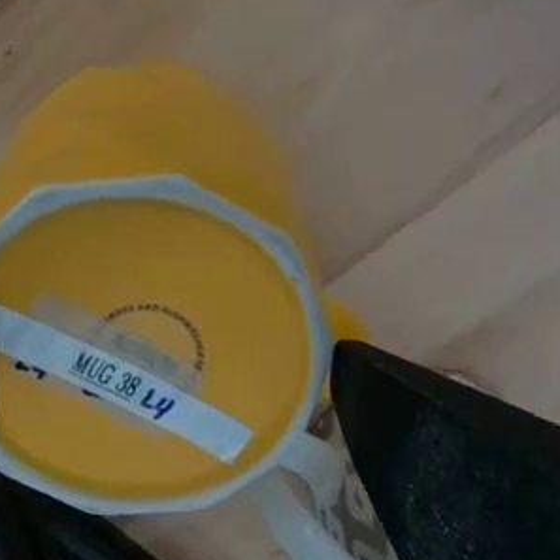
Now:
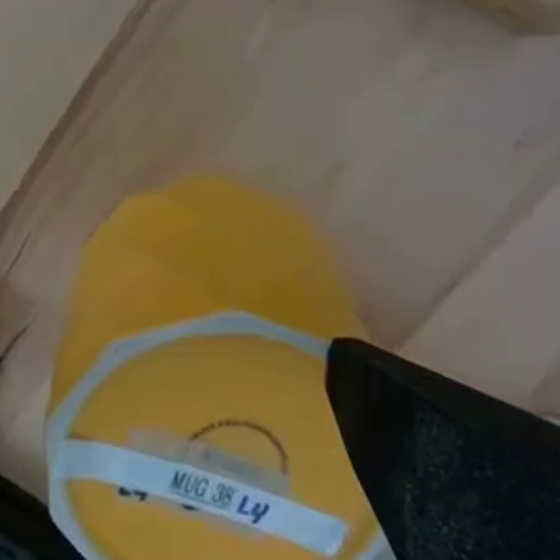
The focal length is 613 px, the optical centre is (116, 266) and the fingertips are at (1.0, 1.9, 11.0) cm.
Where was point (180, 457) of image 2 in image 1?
[89, 337]
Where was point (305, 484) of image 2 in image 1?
[216, 385]
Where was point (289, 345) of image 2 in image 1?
[228, 224]
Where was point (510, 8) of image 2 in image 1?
out of view
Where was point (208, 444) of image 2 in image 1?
[122, 326]
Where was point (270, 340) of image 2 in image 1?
[209, 214]
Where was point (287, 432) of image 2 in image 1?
[208, 326]
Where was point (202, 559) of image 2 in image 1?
[95, 447]
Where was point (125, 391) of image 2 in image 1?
[44, 253]
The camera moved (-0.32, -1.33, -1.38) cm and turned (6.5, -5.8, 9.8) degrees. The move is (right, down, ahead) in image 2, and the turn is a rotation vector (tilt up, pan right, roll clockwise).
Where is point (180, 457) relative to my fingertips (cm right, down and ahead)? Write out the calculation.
In image 1: (89, 337)
Lens distortion: small
With the camera's turn undone = (89, 337) rotated by (-6.5, 5.8, -9.8) degrees = (170, 407)
Disparity in y = 407 - 457 = -50 px
Pixels from centre = 407 - 266 = 141 px
Depth = (focal length * move down - pixels from centre * move ahead) / disparity = (613 * (-1.33) - 141 * (-1.38)) / (-50) = (-815.29 - (-194.58)) / (-50) = -620.71 / (-50) = 12.4 cm
Right of the camera = (x - centre x) * depth / focal length = (180 - 116) * 12.4 / 613 = 1.3 cm
Down from the camera = (y - centre y) * depth / focal length = (457 - 266) * 12.4 / 613 = 3.9 cm
From the fingertips = (right, down, depth) - fingertips = (1.3, 3.9, 12.4) - (1.0, 1.9, 11.0) = (0.3, 2.0, 1.4) cm
Would closing now pinch that exact spot? no
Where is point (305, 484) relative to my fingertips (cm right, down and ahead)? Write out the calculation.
In image 1: (216, 385)
Lens distortion: small
With the camera's turn undone = (216, 385) rotated by (-6.5, 5.8, -9.8) degrees = (311, 437)
Disparity in y = 437 - 484 = -47 px
Pixels from centre = 437 - 266 = 171 px
Depth = (focal length * move down - pixels from centre * move ahead) / disparity = (613 * (-1.33) - 171 * (-1.38)) / (-47) = (-815.29 - (-235.98)) / (-47) = -579.31 / (-47) = 12.3 cm
Right of the camera = (x - centre x) * depth / focal length = (305 - 116) * 12.3 / 613 = 3.8 cm
Down from the camera = (y - centre y) * depth / focal length = (484 - 266) * 12.3 / 613 = 4.4 cm
From the fingertips = (right, down, depth) - fingertips = (3.8, 4.4, 12.3) - (1.0, 1.9, 11.0) = (2.8, 2.5, 1.3) cm
Would closing now pinch that exact spot? no
